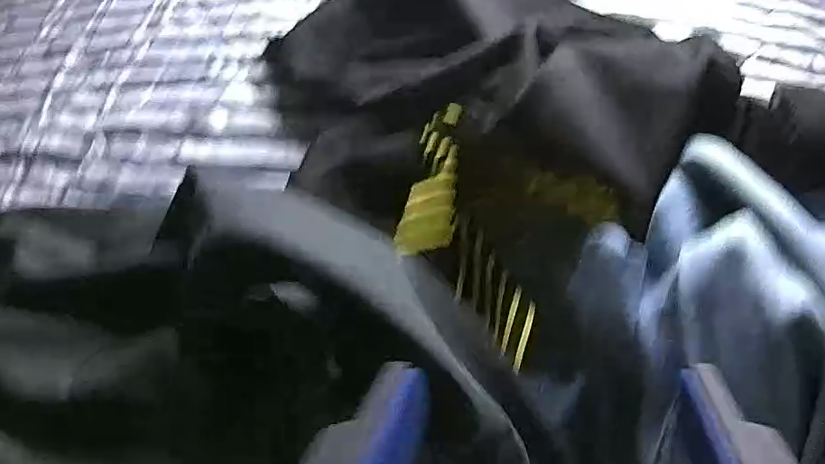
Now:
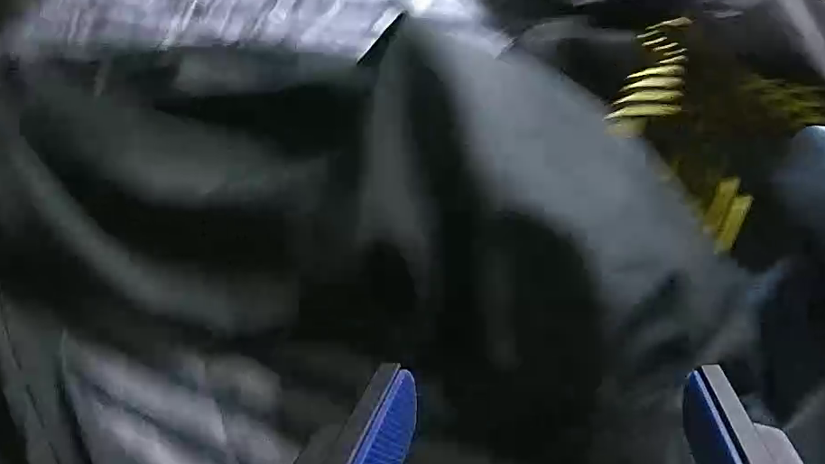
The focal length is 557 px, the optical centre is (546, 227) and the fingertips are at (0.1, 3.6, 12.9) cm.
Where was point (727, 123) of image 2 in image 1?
[513, 230]
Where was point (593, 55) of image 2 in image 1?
[375, 170]
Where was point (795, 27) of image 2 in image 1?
[576, 113]
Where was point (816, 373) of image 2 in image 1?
out of view
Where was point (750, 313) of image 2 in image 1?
[557, 429]
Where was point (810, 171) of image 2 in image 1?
[596, 288]
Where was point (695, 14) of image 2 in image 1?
[471, 106]
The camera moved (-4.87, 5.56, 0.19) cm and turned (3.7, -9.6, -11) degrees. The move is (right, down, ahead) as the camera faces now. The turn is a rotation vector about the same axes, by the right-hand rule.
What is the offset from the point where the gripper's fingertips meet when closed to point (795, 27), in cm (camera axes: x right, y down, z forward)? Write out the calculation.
Match in image 1: (576, 113)
Lens distortion: too large to triangulate
Estimated depth ≈ 20.0 cm
Right of the camera ≈ 10.1 cm
Down from the camera ≈ -8.1 cm
From the fingertips = (right, down, depth) - fingertips = (10.1, -8.1, 20.0) - (0.1, 3.6, 12.9) = (10.0, -11.7, 7.1) cm
Between the fingers? no
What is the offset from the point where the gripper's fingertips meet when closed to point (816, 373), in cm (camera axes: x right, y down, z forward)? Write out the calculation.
Match in image 1: out of view, so can't triangulate
Estimated depth ≈ 15.3 cm
Right of the camera ≈ 8.3 cm
Down from the camera ≈ 4.5 cm
From the fingertips = (right, down, depth) - fingertips = (8.3, 4.5, 15.3) - (0.1, 3.6, 12.9) = (8.2, 0.9, 2.4) cm
Between the fingers? no
